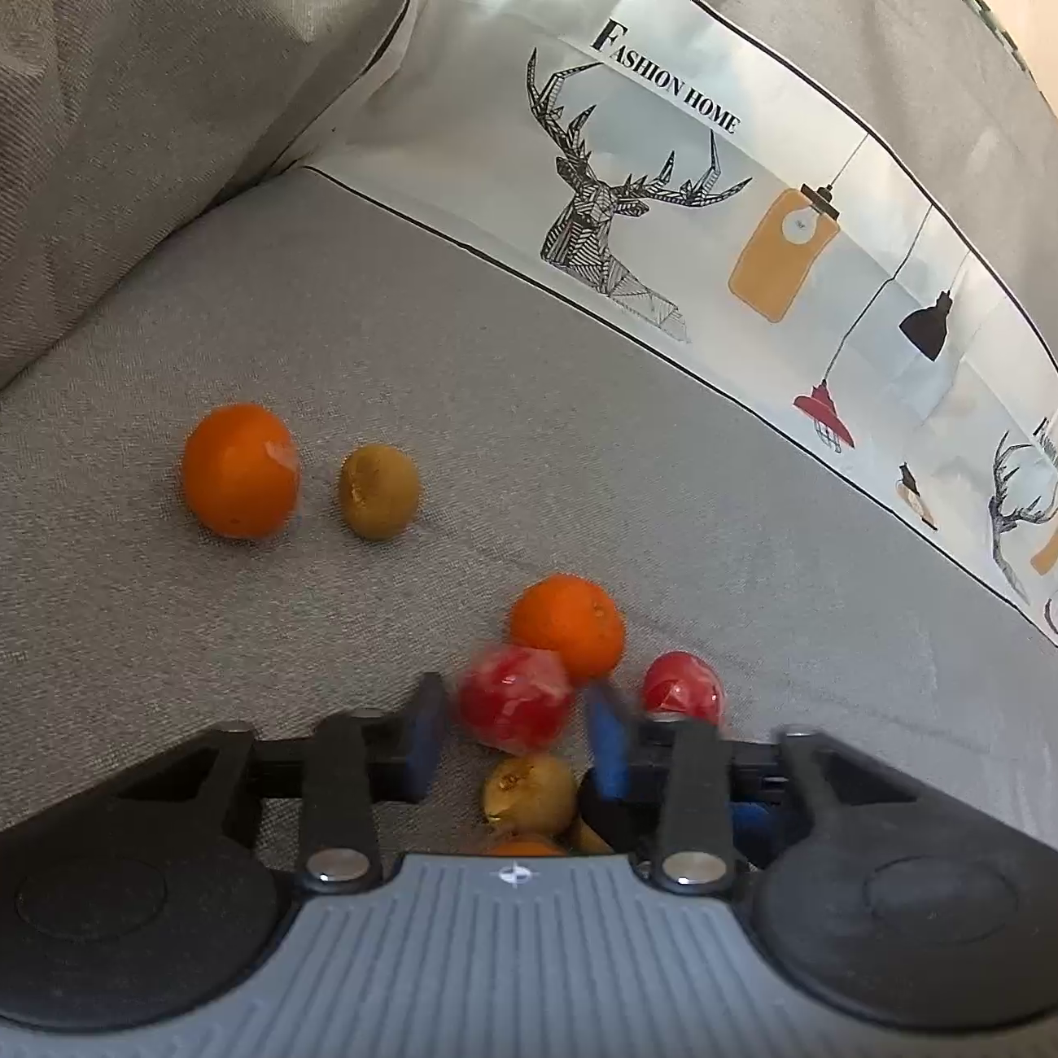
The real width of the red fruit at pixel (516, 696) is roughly 3.0 cm.
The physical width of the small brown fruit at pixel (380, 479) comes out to 2.5 cm.
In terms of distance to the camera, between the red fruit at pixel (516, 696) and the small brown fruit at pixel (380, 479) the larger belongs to the small brown fruit.
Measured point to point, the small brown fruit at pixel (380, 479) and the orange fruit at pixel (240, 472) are 4.5 cm apart.
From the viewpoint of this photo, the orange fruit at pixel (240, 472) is 14.7 cm away.
